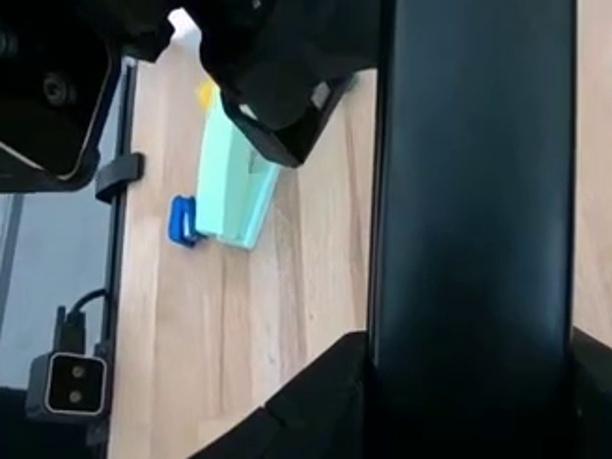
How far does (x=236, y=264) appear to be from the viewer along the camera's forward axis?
1.485ft

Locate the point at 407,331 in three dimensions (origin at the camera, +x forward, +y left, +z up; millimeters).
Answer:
(85, -15, -15)

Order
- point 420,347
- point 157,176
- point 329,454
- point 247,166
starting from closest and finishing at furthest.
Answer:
point 329,454 → point 420,347 → point 247,166 → point 157,176

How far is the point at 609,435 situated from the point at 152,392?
1.412 feet

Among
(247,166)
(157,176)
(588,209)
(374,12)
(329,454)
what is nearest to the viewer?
(329,454)

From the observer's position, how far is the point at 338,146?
429 millimetres

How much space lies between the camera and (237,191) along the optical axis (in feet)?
1.419

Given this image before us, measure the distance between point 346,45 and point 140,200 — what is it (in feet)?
1.368

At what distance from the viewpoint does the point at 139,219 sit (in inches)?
21.10

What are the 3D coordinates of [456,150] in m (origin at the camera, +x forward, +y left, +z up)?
(0.087, -0.022, 0.012)

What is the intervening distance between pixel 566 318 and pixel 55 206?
2271mm

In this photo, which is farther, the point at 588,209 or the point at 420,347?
the point at 588,209

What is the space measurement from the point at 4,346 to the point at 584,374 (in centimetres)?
226.5

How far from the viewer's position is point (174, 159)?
1.748ft

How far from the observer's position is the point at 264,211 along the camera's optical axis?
1.471 feet

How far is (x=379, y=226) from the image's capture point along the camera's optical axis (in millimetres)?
89

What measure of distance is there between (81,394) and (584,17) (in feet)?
1.404

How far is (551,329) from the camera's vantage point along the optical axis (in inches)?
3.22

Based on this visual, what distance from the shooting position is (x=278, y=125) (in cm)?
18.0

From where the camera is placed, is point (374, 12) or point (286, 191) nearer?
point (374, 12)

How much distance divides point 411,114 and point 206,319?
383 millimetres

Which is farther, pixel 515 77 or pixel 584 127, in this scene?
pixel 584 127

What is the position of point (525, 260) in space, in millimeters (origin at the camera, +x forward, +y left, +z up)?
(83, -31, -4)
